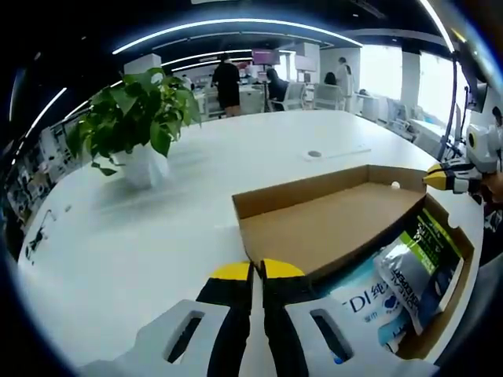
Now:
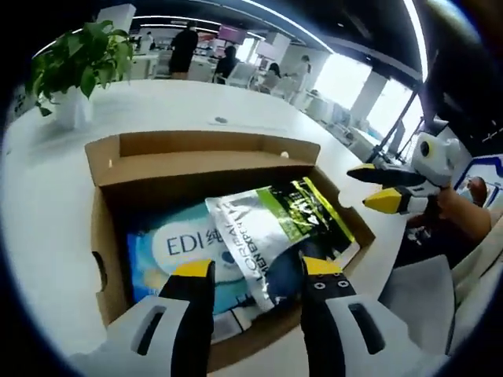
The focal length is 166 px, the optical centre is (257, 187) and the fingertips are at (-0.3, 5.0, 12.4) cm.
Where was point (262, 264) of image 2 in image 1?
[416, 301]
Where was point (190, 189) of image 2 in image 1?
[356, 255]
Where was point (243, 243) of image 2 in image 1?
[403, 289]
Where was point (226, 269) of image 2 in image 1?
[388, 313]
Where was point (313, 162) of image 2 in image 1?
[424, 190]
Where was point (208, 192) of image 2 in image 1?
[366, 251]
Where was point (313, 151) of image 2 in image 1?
[422, 179]
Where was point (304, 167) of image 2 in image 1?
[422, 199]
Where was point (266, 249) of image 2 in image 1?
[416, 288]
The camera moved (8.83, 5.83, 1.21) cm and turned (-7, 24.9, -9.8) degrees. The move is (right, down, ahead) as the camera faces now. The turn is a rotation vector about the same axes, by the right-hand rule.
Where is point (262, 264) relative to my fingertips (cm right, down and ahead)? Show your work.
Same point in image 1: (416, 301)
Lens distortion: too large to triangulate
Depth by eye ≈ 13.4 cm
Right of the camera ≈ 0.4 cm
Down from the camera ≈ 6.8 cm
From the fingertips = (right, down, depth) − fingertips = (0.4, 6.8, 13.4) − (-0.3, 5.0, 12.4) = (0.7, 1.8, 1.0) cm
If I closed now, would that point be between the fingertips? maybe
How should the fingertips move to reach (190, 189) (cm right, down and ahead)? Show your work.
Same point in image 1: (356, 255)
Lens distortion: too large to triangulate
Depth by eye ≈ 15.9 cm
Right of the camera ≈ -6.8 cm
Down from the camera ≈ 0.2 cm
From the fingertips = (right, down, depth) − fingertips = (-6.8, 0.2, 15.9) − (-0.3, 5.0, 12.4) = (-6.5, -4.8, 3.5) cm
If I closed now, would that point be between the fingertips? no
